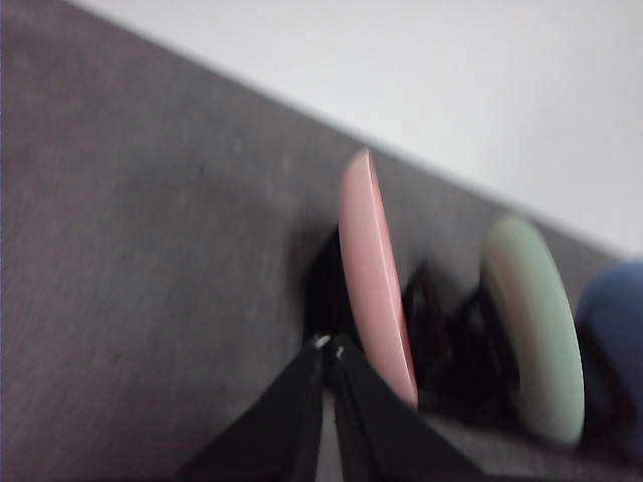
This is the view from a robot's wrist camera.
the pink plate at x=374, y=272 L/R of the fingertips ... right
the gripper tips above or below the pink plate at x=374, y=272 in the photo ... below
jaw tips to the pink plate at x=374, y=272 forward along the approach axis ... 13.3cm
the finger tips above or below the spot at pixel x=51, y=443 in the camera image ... above
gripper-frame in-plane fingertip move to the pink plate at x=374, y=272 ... right: 2.5cm, down: 3.7cm
